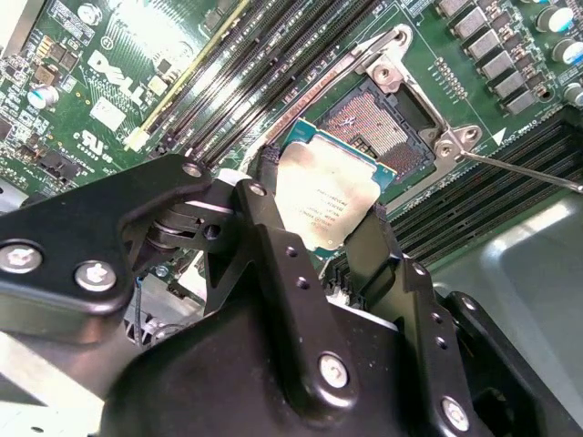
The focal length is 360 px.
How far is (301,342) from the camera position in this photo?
63mm

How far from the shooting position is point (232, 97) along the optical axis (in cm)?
15.6

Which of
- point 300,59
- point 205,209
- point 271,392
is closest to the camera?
point 271,392

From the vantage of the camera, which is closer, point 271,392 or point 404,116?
point 271,392

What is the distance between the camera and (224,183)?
4.65 inches

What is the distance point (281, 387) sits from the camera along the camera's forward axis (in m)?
0.06

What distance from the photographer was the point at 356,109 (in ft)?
0.52

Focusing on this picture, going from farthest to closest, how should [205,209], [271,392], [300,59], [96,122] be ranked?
[96,122], [300,59], [205,209], [271,392]

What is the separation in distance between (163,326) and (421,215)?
207 millimetres

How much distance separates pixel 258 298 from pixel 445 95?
127 millimetres

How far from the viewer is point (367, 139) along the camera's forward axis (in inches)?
6.52

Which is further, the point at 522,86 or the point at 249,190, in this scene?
the point at 522,86

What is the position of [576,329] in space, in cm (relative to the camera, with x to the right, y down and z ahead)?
(11.7, 4.6, 14.6)

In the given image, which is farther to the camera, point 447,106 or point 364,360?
point 447,106

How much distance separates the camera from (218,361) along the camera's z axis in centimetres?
6.1

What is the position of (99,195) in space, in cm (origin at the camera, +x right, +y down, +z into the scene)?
(-4.2, -0.5, 7.9)

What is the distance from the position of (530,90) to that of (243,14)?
4.84 inches

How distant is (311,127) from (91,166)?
0.12 meters

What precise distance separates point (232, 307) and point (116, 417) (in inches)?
1.12

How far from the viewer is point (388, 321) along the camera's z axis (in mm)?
94

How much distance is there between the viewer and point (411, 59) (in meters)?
0.15

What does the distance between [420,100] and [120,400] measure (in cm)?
15.2

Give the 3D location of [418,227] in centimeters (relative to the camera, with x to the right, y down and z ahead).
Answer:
(6.9, 0.6, 19.3)
